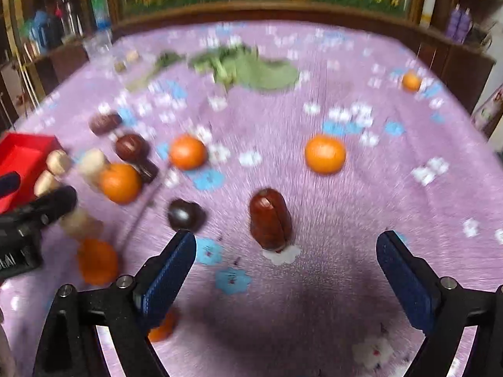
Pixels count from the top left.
the small orange located at (325, 152) width, estimated	3.5 centimetres
the brown date located at (271, 222)_width	2.5 centimetres
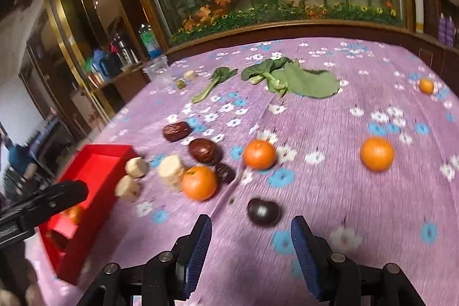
the dark fruit located at (262, 212) width, estimated	2.8 centimetres
